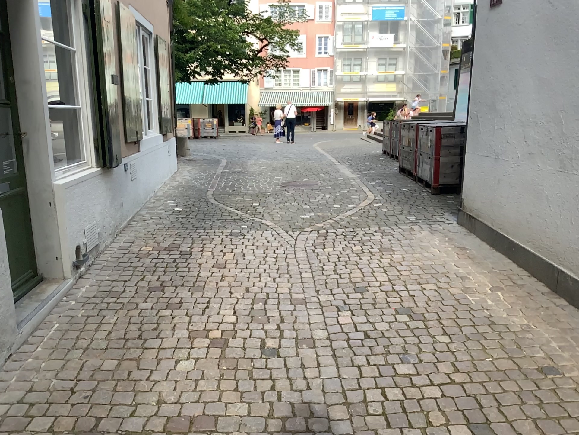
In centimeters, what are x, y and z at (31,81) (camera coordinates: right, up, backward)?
(-172, 92, -327)

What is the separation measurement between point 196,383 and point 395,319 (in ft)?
4.39

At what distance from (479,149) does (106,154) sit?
11.5 ft

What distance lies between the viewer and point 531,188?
3.68m

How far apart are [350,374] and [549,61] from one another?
2640mm

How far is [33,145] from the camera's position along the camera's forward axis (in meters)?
3.34

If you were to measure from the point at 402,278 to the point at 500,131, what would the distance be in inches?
63.6

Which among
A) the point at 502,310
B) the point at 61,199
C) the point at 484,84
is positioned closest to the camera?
the point at 502,310

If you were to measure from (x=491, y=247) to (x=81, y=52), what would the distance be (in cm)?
395

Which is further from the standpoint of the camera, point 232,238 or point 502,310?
point 232,238

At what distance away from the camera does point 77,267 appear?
376 cm

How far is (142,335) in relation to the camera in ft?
9.36

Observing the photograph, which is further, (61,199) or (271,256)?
(271,256)

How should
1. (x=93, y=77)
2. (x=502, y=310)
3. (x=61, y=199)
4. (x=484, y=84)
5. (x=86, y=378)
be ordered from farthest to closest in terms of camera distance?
(x=484, y=84) → (x=93, y=77) → (x=61, y=199) → (x=502, y=310) → (x=86, y=378)

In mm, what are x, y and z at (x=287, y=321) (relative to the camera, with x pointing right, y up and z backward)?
(17, -667, -3088)

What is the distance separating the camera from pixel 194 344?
2.77 meters

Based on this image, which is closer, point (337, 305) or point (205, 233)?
point (337, 305)

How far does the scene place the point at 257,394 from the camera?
7.66 ft

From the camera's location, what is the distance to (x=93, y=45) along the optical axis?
13.7 ft

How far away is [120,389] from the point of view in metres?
2.33

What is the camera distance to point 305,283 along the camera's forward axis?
3.71m

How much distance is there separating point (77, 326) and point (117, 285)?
64 centimetres

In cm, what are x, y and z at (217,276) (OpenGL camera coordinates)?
(-53, -46, -380)
